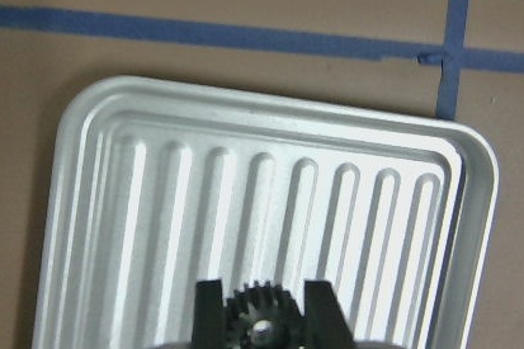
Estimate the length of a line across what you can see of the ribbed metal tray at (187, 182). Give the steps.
Physical size ≈ 20.0 cm
Edge pixels: (47, 229), (477, 278)
Size in pixels = √((477 - 47)² + (278 - 229)²) = 433 px
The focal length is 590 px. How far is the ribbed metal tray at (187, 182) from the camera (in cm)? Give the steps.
Depth = focal length × physical size / size in pixels = 590 × 20.0 / 433 = 27.3 cm
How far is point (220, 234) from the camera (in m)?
0.26
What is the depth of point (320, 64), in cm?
26.2
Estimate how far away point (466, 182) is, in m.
0.28
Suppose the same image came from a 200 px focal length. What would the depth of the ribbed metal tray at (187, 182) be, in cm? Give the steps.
Depth = focal length × physical size / size in pixels = 200 × 20.0 / 433 = 9.2 cm
